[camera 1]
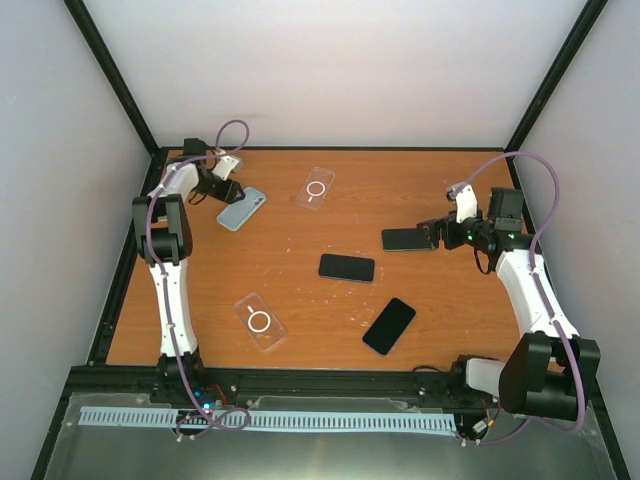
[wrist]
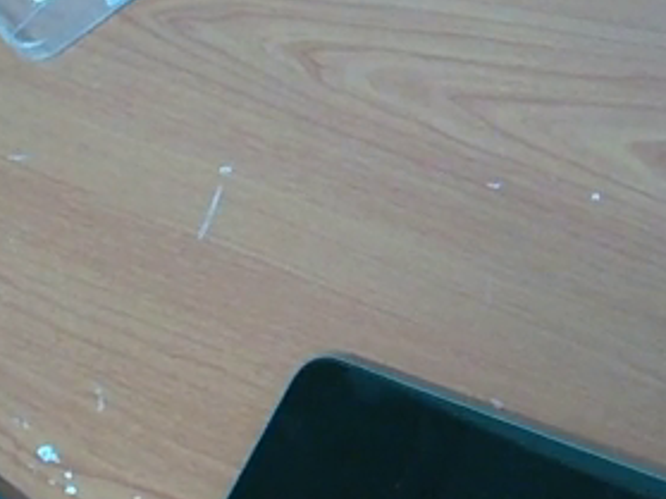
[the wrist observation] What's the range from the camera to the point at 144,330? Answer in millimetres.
332 mm

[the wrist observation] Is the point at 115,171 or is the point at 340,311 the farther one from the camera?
The point at 115,171

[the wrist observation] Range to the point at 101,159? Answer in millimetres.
379 mm

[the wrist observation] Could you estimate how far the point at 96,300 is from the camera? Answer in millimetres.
343 mm

